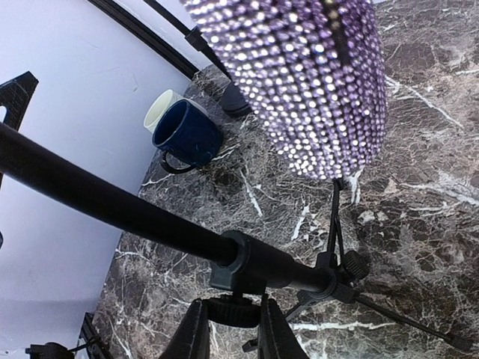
1. With x right, y down, z forward as the camera axes, give the position of the glittery microphone relative to the gripper's fingertips in cm.
1.4, -7.6, -4.8
2. Describe the blue mug's position with the gripper's fingertips as the reference point: three values x, y, z in cm, camera axes x right, y down, z forward.
-6.9, -11.9, 27.2
